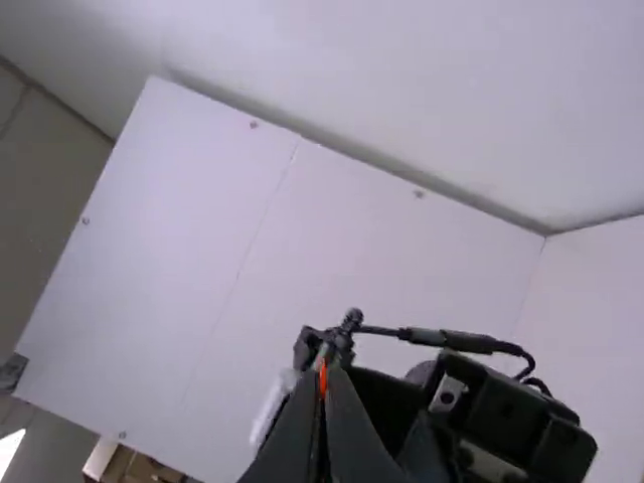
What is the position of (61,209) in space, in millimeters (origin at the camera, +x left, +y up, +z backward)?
(1186, 165, -1773)

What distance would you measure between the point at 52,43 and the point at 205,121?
0.568 meters

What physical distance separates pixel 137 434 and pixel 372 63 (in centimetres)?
85.3

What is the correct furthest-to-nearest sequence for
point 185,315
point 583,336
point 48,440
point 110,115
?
point 48,440
point 110,115
point 185,315
point 583,336

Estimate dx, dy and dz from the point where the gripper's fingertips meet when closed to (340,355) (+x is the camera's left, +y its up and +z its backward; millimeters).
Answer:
(-7, -14, -82)

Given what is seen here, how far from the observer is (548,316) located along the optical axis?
0.760 metres

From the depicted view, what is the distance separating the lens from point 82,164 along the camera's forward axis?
1.816 meters

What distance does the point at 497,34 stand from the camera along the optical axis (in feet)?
1.471

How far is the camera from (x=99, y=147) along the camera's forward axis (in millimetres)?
1891

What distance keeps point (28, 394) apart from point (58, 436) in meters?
2.120

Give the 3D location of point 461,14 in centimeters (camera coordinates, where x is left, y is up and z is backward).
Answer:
(-15.7, 26.3, -44.4)

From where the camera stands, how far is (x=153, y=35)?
2.606 ft

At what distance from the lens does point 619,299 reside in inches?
23.77

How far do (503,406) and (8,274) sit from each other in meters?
1.932

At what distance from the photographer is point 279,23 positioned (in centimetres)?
59.4

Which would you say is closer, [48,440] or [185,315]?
[185,315]

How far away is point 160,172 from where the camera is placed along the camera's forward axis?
897 mm

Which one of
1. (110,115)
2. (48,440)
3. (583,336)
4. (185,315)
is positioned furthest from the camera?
(48,440)

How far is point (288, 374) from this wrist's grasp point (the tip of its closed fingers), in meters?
0.085

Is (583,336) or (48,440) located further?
(48,440)

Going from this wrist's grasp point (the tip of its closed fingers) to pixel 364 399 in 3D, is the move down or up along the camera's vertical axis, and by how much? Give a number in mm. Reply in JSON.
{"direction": "down", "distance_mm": 38}

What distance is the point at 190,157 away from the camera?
0.902m

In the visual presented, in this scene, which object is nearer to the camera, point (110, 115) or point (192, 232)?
point (192, 232)

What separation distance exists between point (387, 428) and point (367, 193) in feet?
2.440

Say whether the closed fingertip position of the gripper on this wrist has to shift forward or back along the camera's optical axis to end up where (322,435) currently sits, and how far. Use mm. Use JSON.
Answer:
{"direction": "back", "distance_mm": 17}

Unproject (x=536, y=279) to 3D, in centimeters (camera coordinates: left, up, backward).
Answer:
(-46.9, -7.3, -86.1)

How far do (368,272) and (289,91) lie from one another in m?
0.413
